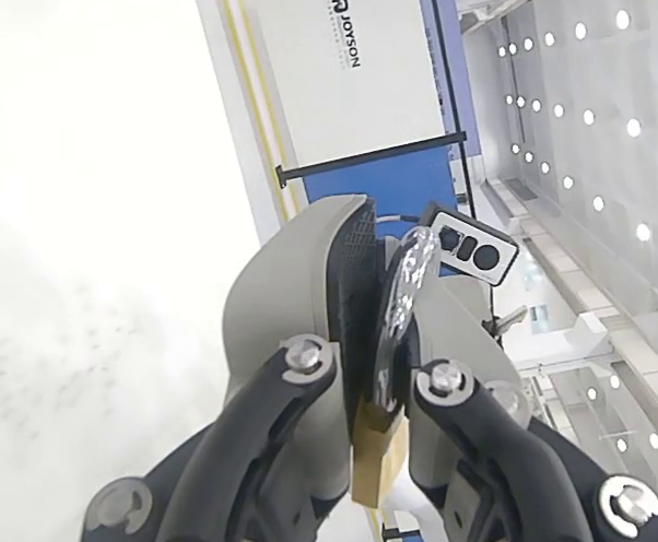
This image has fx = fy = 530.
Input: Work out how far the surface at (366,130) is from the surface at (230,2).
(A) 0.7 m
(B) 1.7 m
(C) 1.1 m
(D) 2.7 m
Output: (C)
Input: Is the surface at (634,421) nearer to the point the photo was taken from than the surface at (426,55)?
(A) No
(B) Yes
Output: (A)
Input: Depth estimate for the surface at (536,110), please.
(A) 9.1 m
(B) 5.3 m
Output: (A)
